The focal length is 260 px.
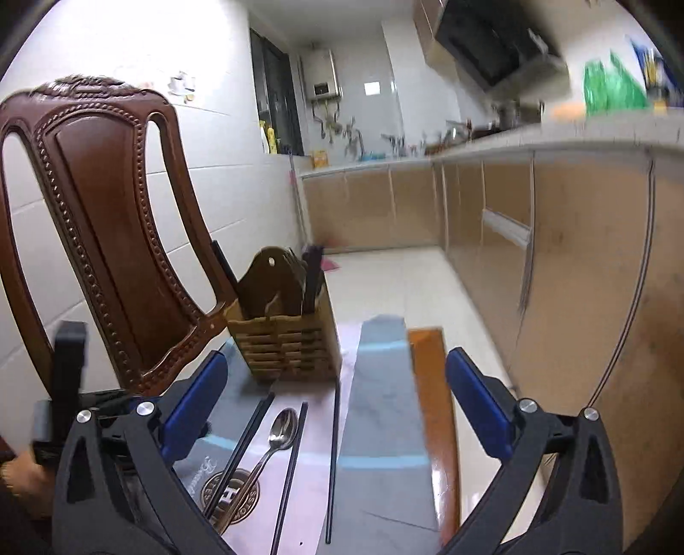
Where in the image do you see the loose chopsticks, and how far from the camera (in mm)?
[334,461], 243 mm

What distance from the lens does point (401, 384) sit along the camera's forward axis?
1.098ft

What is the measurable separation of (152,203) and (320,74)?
2331 millimetres

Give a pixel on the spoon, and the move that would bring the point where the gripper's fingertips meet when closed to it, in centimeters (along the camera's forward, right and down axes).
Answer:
(282,431), offset (16.0, -7.2, 16.1)

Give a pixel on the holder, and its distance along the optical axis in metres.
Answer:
(287,337), 0.347 metres

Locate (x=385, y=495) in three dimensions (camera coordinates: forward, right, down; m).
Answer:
(0.189, 0.046, 0.213)

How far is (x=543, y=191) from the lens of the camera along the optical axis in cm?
47.1

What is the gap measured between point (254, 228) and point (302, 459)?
4.436 feet

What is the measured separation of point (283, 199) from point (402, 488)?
73.93 inches

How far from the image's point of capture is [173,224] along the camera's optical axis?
83.7 cm

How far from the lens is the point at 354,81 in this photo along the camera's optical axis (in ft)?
7.089

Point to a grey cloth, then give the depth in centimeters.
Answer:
(381, 406), 30.9 centimeters

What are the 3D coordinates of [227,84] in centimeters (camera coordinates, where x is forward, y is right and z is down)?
(108.7, -62.2, -108.6)

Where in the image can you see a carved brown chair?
[107, 214]

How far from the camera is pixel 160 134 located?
0.389 meters

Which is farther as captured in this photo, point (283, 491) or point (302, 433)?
point (302, 433)

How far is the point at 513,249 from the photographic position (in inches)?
27.40

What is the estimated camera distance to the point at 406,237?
2.256 m

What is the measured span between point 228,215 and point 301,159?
1.336 meters

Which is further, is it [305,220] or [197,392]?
[305,220]

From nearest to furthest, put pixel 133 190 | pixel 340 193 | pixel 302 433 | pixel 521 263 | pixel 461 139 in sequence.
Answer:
1. pixel 302 433
2. pixel 133 190
3. pixel 521 263
4. pixel 461 139
5. pixel 340 193

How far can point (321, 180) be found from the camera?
2197 millimetres
